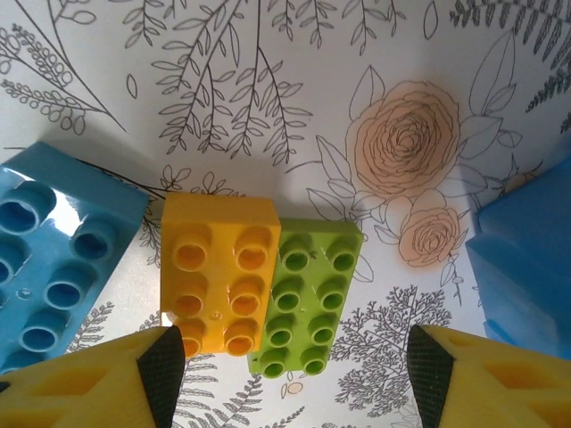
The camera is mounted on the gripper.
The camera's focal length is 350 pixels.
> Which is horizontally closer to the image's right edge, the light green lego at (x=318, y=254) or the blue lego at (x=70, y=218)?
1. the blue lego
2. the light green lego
2. the light green lego
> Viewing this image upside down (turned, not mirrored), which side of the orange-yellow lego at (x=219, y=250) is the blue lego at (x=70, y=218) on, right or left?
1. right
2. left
1. right
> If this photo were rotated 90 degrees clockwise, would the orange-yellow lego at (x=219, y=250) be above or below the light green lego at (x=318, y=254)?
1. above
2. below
1. above
